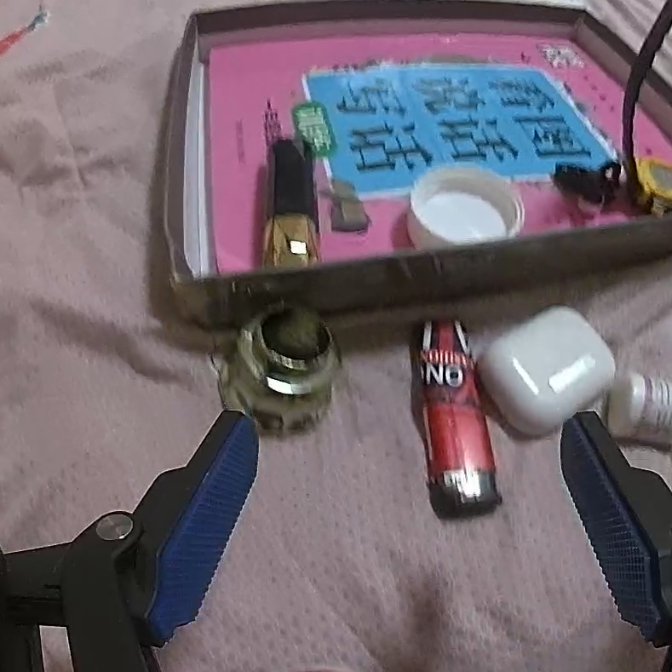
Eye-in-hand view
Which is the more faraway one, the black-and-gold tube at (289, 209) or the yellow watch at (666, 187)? the yellow watch
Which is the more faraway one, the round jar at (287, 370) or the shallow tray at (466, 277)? the shallow tray
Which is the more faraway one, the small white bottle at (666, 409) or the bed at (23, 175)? the bed
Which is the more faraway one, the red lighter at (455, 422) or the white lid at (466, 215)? the white lid
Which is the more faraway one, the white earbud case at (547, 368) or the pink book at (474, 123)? the pink book
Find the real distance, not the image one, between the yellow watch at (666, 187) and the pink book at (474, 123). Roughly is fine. roughly 4 in
